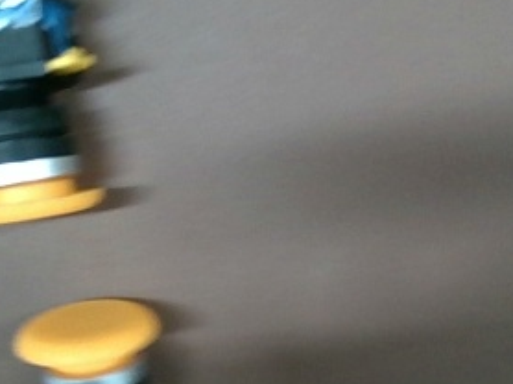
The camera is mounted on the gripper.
Longest visible extent of the yellow button at x=82, y=340 (centimetres)? A rough figure will do. Just the number.

4

How far from the camera would you say the yellow button at x=82, y=340 is (centimetres)? A rough figure will do. Just the number.

20

